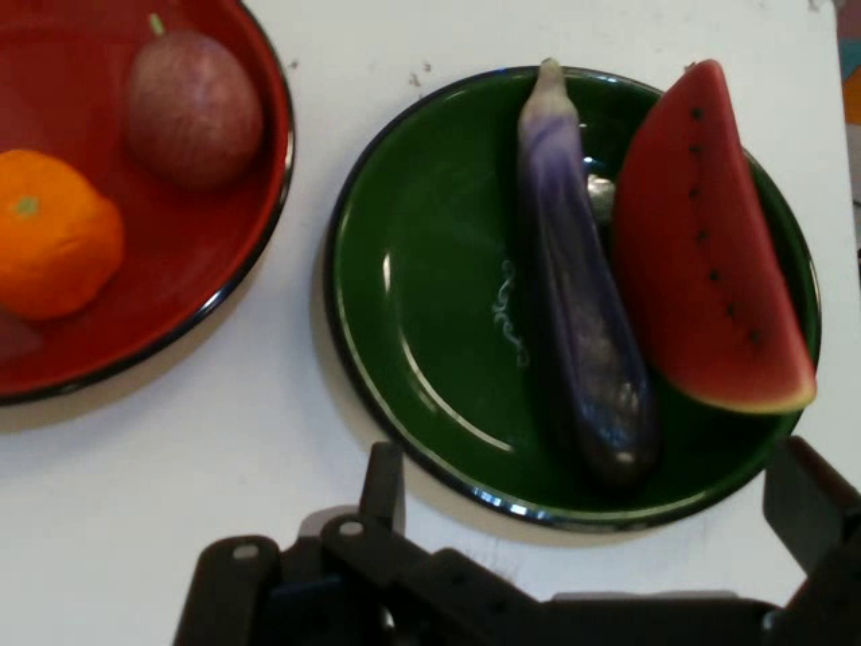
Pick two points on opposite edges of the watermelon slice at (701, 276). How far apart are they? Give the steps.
True size ≈ 14.2 cm
Opposite edges: (650, 111), (743, 411)
Size in pixels = √((743 − 650)² + (411 − 111)²) = 314 px
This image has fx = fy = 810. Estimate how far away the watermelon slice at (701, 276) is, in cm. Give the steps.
Distance = focal length × true size ÷ size in pixels = 810 × 14.2 ÷ 314 = 36.6 cm
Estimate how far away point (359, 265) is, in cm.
37.0
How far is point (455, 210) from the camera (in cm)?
40.6
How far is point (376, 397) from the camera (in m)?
0.337
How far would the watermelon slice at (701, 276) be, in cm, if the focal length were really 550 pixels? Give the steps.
Distance = focal length × true size ÷ size in pixels = 550 × 14.2 ÷ 314 = 24.9 cm
